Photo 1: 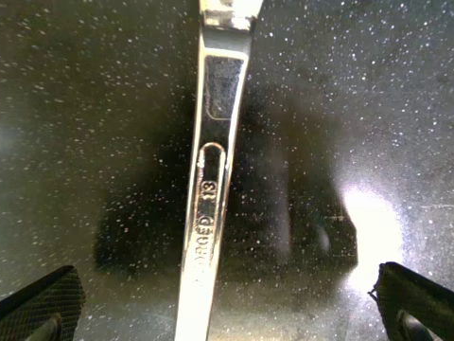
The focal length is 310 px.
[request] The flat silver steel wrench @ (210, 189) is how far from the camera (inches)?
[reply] 4.0 inches
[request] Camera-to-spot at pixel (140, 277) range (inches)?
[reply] 4.3 inches
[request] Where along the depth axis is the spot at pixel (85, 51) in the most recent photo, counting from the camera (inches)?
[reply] 3.8 inches
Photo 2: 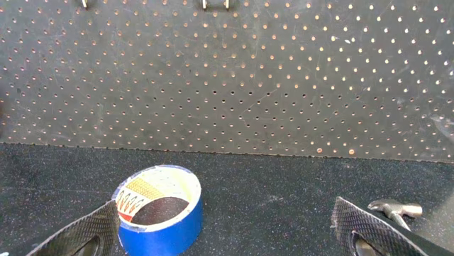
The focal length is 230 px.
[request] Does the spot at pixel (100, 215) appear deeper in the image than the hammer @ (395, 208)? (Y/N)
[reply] N
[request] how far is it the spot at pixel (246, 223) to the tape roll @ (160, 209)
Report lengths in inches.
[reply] 4.1 inches
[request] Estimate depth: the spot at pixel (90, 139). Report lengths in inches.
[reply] 15.2 inches
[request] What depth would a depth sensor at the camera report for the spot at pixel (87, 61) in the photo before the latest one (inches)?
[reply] 3.8 inches
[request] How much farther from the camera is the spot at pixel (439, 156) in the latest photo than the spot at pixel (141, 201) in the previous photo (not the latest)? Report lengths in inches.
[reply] 10.2 inches
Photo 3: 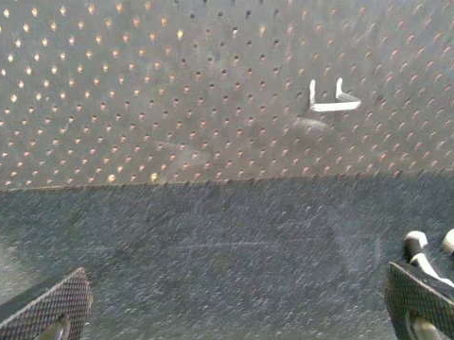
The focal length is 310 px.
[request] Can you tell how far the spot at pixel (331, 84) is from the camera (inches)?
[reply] 12.4 inches
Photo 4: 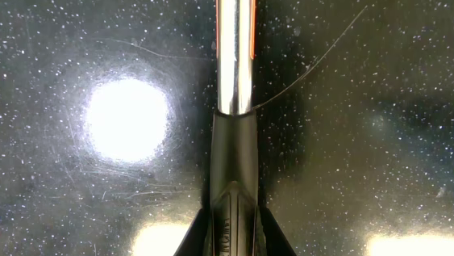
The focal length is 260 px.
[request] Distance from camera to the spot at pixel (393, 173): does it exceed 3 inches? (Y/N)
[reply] Y
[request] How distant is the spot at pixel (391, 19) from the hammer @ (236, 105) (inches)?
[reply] 2.1 inches
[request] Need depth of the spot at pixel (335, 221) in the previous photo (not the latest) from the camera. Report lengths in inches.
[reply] 12.4 inches
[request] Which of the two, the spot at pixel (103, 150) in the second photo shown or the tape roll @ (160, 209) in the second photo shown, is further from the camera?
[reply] the spot at pixel (103, 150) in the second photo shown
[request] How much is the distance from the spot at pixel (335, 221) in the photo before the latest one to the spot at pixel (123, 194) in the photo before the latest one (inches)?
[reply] 9.6 inches
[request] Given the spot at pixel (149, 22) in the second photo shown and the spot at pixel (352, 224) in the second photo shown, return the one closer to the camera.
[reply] the spot at pixel (352, 224) in the second photo shown
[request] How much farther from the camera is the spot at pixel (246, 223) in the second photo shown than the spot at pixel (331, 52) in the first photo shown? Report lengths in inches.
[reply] 6.5 inches
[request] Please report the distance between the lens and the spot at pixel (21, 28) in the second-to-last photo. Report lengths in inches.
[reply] 11.3 inches
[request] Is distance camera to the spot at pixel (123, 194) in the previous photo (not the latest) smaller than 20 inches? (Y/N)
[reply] Y
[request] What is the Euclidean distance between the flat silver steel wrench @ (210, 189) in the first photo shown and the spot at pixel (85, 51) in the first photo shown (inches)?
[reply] 2.4 inches
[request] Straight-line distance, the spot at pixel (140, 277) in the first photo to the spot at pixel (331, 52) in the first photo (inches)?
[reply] 3.9 inches
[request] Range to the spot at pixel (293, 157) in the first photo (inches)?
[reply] 4.1 inches
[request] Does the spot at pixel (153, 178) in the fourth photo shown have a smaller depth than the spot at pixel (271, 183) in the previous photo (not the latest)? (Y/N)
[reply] Y
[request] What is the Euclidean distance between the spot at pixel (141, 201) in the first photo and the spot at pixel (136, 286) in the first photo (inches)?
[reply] 1.2 inches
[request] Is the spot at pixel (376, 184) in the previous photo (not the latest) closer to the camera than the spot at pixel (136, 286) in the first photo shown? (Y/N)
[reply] N
